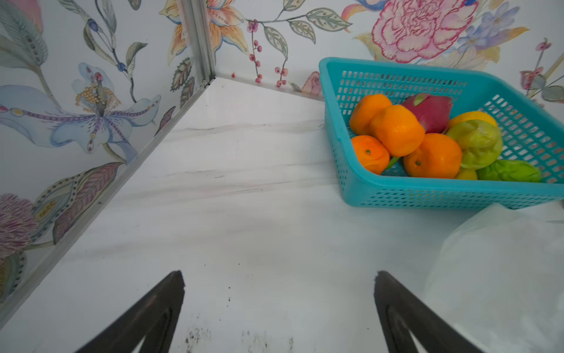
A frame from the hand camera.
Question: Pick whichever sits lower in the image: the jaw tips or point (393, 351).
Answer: point (393, 351)

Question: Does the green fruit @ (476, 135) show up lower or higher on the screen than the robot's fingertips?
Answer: higher

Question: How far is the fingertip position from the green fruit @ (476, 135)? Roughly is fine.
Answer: 14 in

